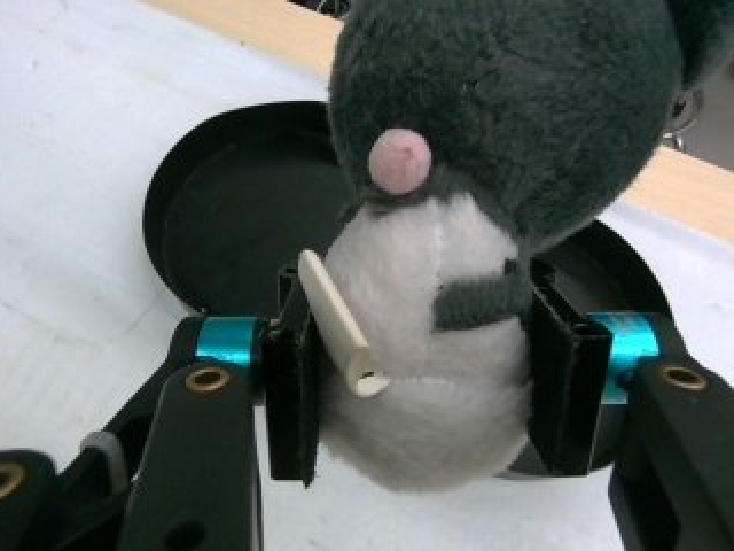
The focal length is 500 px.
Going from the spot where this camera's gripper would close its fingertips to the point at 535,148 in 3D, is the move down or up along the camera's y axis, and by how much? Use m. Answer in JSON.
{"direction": "up", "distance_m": 0.024}

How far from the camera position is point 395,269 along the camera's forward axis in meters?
0.074

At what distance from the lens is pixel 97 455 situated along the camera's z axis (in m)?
0.062

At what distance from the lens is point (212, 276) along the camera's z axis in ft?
0.929

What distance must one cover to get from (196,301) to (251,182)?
0.283 ft

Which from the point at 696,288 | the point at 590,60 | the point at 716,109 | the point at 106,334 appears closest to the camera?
the point at 590,60

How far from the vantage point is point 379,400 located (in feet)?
0.261

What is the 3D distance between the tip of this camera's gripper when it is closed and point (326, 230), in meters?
0.194

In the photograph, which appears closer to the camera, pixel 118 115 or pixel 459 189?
pixel 459 189

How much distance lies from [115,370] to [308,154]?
172 mm

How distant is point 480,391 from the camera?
0.266 feet

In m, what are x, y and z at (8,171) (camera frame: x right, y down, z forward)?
(-0.227, -0.066, 0.309)

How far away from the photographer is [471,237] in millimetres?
72

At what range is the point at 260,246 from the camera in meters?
0.294

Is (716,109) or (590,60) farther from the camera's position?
(716,109)

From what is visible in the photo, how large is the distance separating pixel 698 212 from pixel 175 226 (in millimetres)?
350

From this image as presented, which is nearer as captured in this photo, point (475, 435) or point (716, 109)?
point (475, 435)

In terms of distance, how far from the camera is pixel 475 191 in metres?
0.071

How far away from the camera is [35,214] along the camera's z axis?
29.6 cm

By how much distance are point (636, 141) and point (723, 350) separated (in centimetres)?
28.0

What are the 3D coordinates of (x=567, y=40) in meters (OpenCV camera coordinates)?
(0.025, -0.030, 0.063)

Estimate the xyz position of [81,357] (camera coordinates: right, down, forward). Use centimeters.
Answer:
(-15.1, 4.3, 25.9)

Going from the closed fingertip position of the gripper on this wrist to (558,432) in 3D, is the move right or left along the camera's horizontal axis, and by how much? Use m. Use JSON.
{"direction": "right", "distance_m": 0.023}

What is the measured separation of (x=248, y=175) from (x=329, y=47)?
13.9 centimetres

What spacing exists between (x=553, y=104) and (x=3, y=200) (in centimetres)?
34.1

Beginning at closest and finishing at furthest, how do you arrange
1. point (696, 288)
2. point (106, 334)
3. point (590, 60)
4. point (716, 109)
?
point (590, 60) < point (106, 334) < point (696, 288) < point (716, 109)

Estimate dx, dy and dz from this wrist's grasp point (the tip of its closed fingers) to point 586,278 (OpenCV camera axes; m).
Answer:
(0.120, -0.005, 0.178)
